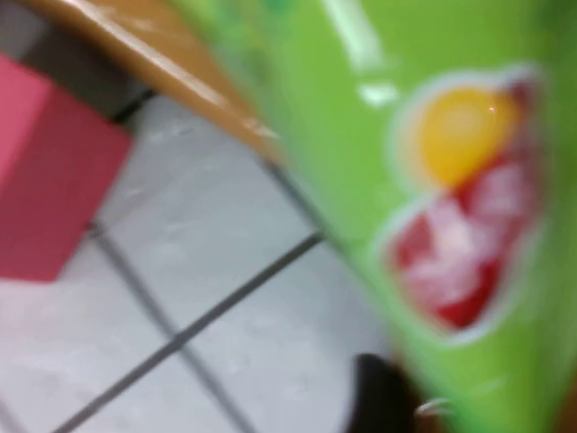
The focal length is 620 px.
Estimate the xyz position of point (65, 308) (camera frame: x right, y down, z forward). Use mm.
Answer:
(-50, 21, 141)

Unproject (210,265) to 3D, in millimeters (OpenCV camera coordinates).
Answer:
(-18, 11, 139)

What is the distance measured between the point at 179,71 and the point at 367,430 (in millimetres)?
83

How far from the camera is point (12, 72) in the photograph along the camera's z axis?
0.359 ft

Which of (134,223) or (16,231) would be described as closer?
(16,231)

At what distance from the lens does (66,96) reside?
0.113m

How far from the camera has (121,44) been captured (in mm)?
132

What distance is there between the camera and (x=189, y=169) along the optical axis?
142 mm

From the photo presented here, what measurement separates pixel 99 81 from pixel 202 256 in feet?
0.156

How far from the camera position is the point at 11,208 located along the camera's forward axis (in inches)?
4.36

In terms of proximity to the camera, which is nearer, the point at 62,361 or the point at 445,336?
the point at 445,336

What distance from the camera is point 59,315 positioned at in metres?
0.141

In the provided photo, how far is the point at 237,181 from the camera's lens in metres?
0.141

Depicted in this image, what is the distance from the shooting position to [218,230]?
0.140 meters

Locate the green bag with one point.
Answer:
(428, 180)

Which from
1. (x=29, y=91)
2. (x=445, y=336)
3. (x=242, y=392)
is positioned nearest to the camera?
(x=445, y=336)

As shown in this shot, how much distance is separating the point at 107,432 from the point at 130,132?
0.067m

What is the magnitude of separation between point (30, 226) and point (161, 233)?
0.030 m
